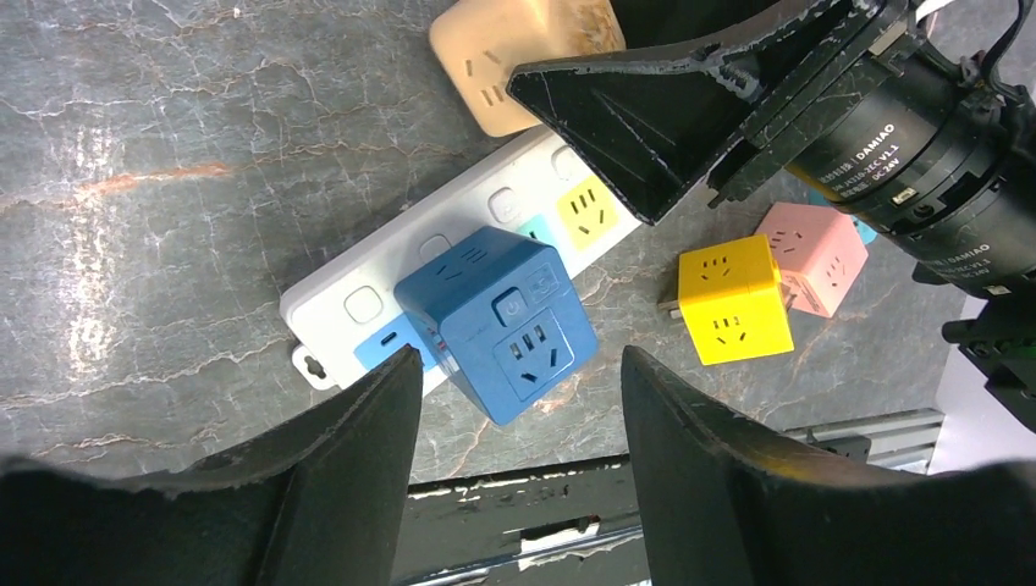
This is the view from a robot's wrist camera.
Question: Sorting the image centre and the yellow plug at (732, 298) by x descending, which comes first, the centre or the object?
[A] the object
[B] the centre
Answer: A

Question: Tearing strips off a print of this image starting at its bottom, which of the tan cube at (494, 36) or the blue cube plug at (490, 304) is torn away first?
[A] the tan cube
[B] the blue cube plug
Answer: B

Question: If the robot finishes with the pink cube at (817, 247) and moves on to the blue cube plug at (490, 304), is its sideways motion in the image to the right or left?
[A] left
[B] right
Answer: A

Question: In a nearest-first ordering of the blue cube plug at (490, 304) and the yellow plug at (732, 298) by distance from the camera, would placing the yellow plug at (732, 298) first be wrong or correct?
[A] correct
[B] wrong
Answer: B

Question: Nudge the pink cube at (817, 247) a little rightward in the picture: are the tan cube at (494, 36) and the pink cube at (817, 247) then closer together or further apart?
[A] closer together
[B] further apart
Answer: B

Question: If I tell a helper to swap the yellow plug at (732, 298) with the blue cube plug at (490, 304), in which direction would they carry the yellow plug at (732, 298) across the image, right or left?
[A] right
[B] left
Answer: B

